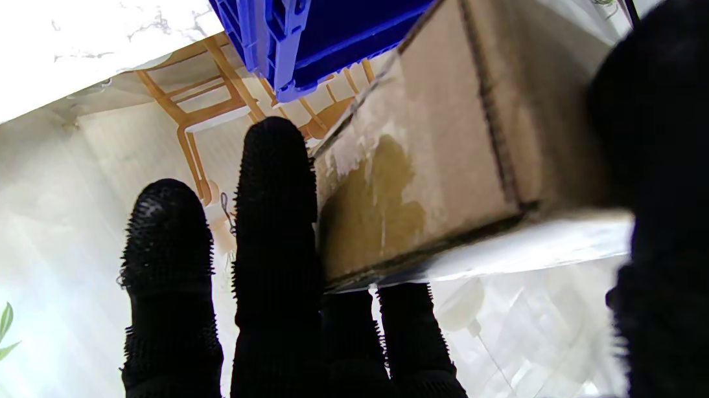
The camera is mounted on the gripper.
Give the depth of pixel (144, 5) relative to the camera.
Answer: 12.8 inches
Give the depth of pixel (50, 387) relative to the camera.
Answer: 18.4 inches
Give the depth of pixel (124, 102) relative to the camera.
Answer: 23.9 inches
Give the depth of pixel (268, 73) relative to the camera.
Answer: 8.4 inches
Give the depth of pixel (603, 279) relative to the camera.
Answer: 33.8 inches
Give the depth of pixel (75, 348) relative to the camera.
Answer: 19.5 inches
